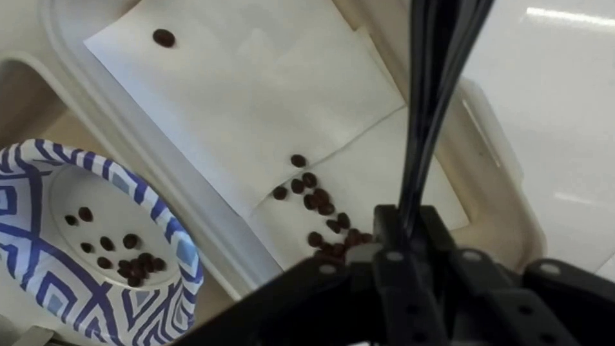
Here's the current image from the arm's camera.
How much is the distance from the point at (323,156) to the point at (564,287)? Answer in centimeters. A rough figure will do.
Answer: I get 17 cm.
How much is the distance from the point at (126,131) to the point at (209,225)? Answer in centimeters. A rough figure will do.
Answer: I get 6 cm.
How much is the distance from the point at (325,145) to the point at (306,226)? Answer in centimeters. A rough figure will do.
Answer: I get 5 cm.
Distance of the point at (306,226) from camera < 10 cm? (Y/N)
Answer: N
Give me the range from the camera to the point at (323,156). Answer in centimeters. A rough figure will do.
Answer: It's roughly 26 cm from the lens.
